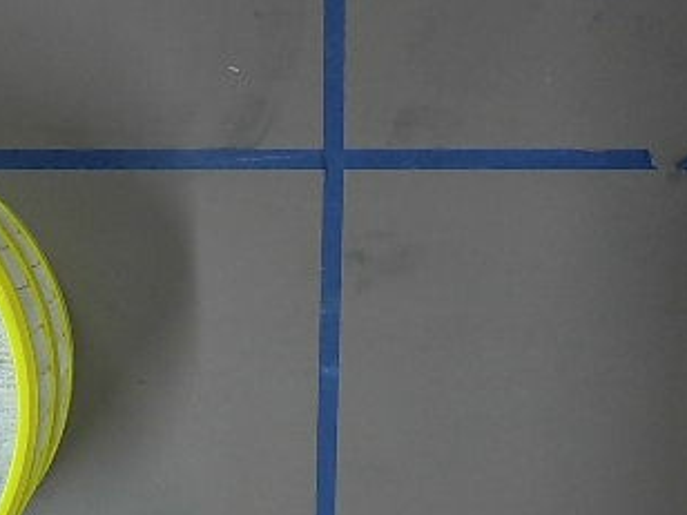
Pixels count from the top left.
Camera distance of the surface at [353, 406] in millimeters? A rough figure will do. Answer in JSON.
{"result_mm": 511}
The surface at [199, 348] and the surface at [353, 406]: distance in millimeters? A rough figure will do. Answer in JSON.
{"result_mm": 81}
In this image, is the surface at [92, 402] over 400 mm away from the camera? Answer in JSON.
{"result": true}
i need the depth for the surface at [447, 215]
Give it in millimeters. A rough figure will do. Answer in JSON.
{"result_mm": 510}
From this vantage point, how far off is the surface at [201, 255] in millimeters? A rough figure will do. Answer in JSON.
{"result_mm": 497}
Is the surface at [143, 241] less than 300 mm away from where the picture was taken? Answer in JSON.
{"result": false}
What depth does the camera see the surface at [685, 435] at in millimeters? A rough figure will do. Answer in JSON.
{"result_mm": 531}
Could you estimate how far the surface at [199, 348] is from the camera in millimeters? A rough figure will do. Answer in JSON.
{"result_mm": 500}
